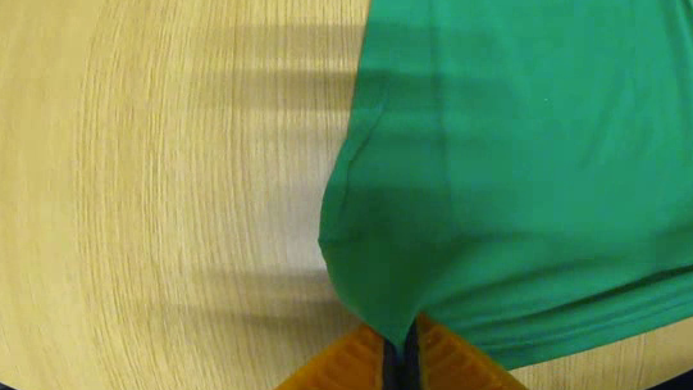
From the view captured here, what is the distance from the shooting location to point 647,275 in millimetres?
239

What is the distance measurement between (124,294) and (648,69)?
1.554 feet

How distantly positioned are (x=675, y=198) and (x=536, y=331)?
170mm

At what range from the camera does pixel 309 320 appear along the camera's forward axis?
0.260 meters

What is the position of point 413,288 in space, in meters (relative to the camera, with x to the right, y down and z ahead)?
(0.040, 0.066, 0.246)

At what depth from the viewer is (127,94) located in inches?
11.34

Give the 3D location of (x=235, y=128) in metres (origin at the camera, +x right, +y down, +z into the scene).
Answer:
(-0.079, -0.051, 0.277)

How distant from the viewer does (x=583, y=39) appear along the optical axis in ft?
0.900

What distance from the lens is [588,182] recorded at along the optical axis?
0.259 m

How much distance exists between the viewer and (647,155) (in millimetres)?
259

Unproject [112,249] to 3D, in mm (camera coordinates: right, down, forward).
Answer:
(-177, 49, 271)

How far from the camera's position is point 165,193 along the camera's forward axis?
0.887 ft

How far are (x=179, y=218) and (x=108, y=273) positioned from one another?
8.4cm

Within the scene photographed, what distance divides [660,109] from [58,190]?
51.2cm

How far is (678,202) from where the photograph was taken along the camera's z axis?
252 mm

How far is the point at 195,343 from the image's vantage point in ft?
0.848

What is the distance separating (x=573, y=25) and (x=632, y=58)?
0.210ft

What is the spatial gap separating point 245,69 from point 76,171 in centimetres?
16.9
